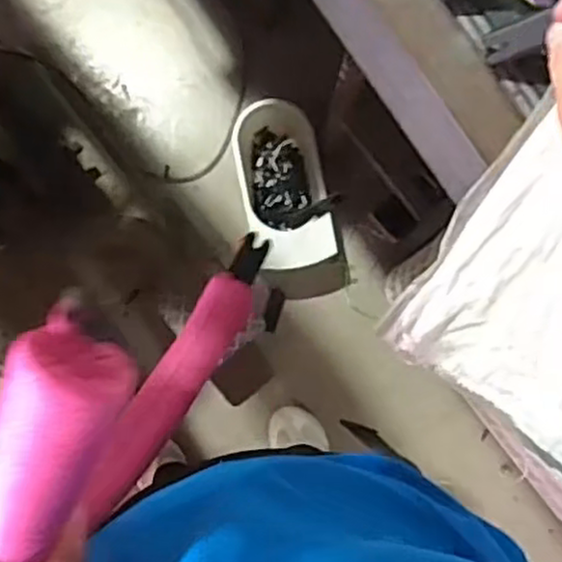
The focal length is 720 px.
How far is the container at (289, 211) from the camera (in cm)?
136.1
